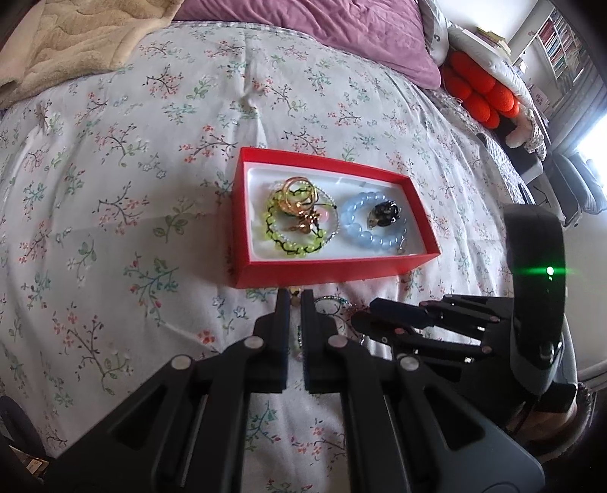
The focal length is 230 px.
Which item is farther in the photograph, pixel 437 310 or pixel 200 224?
pixel 200 224

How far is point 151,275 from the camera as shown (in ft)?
0.49

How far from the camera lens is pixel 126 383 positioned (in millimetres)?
111

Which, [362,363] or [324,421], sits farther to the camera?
[324,421]

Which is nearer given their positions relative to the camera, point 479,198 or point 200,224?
point 200,224

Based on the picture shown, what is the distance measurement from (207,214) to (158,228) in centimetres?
4.3

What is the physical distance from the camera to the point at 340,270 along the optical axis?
169 millimetres

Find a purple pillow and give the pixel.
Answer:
(323, 30)

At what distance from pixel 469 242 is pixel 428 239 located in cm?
19.1

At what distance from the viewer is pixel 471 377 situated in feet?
0.24

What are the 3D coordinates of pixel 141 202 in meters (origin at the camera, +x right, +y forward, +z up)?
(-0.131, 0.169, 0.031)

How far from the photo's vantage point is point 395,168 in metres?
0.30

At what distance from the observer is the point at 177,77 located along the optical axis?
22.9 centimetres

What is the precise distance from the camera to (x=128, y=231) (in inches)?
6.13

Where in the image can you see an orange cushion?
(480, 88)

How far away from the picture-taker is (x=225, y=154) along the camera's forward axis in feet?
0.70

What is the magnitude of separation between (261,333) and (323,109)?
1.046 feet

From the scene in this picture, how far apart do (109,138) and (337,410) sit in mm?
349

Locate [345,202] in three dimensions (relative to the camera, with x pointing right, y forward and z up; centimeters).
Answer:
(4.5, 19.9, 3.2)
